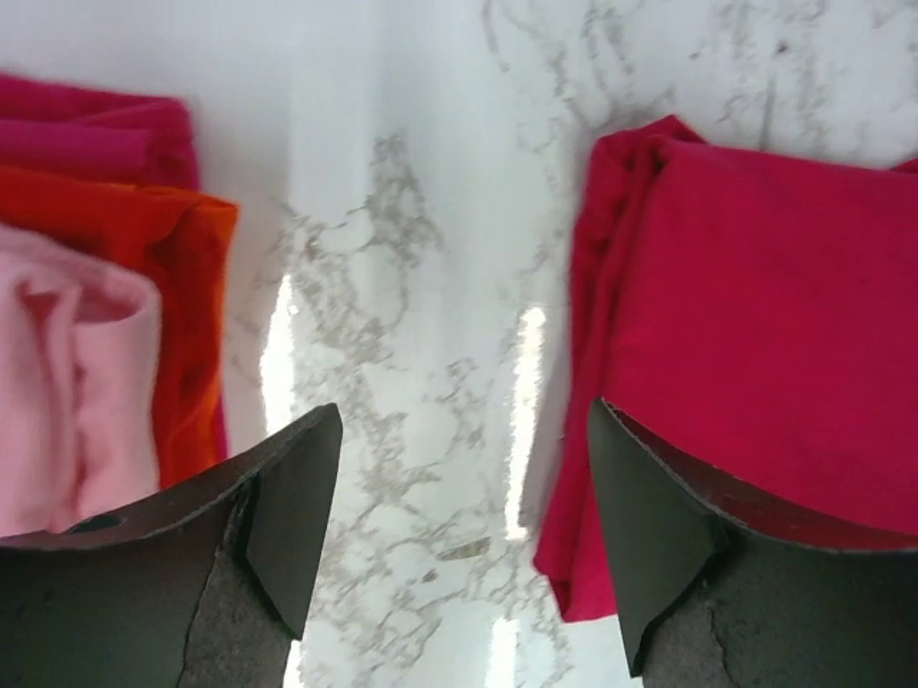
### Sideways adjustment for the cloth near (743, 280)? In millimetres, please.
111 mm to the right.

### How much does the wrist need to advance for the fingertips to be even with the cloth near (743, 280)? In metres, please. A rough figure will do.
0.08 m.

